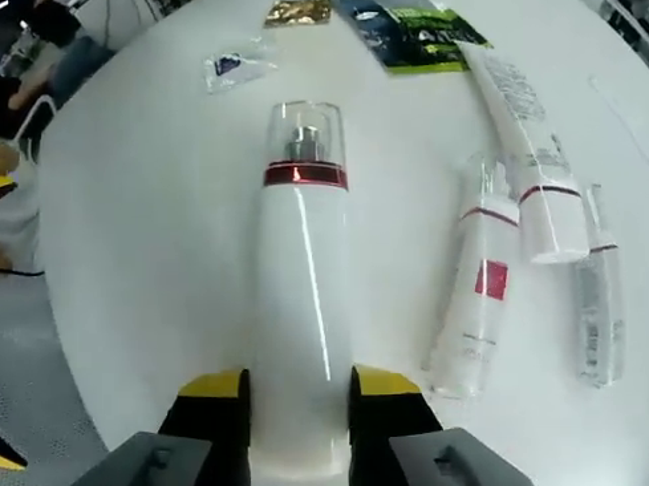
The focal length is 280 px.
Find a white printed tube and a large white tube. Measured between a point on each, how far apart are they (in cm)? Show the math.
White printed tube: at (466, 344), depth ≈ 9.4 cm
Large white tube: at (300, 372), depth ≈ 9.0 cm
Difference in the image plane ≈ 6.6 cm
Depth difference = 9.4 − 9.0 = 0.4 cm
Total distance = √(difference in the image plane² + depth difference²) = √(6.6² + 0.4²) = 6.6 cm
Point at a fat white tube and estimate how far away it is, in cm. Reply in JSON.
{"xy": [519, 106], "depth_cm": 11.9}
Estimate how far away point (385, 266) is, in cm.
13.5
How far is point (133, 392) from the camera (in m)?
0.140
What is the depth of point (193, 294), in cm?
14.9
